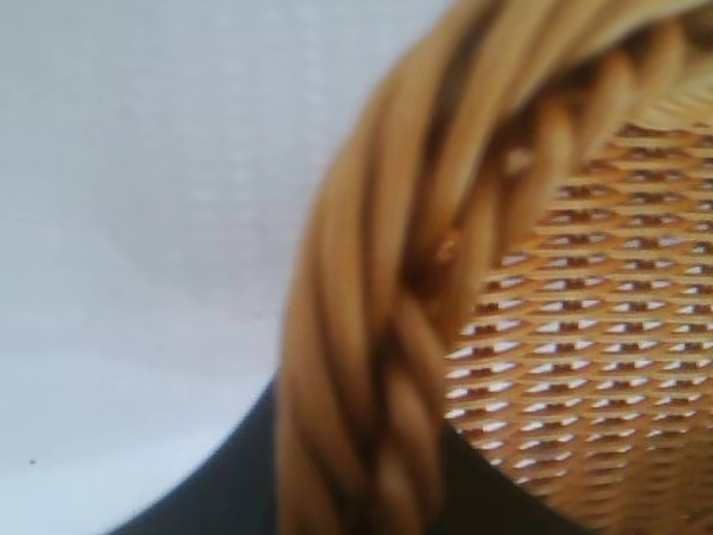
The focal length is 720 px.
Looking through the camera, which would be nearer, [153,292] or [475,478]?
[475,478]

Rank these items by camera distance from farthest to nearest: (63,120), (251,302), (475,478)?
(251,302), (63,120), (475,478)

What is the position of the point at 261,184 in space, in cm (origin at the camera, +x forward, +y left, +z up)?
(22.2, 2.9, 2.5)

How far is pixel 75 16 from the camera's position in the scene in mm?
192

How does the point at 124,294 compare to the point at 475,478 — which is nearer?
the point at 475,478

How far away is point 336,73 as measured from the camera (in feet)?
0.737

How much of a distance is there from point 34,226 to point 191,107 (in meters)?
0.055

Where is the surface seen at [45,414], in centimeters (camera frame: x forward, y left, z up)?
(21.0, 9.0, -4.2)

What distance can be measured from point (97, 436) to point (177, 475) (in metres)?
0.029

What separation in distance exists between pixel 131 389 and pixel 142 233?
48mm

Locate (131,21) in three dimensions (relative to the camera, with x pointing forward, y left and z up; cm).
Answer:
(19.8, 6.1, 6.7)

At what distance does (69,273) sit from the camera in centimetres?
20.4

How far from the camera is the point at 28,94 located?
0.627 ft

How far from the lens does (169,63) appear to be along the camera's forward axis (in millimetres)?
204

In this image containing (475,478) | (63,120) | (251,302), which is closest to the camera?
(475,478)

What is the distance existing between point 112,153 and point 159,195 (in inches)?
0.68

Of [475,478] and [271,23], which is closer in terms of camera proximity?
[475,478]

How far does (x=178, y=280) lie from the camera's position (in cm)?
21.8

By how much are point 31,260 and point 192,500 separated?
14.5 cm

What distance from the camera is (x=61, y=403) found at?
21.1cm

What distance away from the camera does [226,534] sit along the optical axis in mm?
68

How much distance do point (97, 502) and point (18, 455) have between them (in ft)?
0.092

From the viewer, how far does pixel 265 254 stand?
0.747 feet
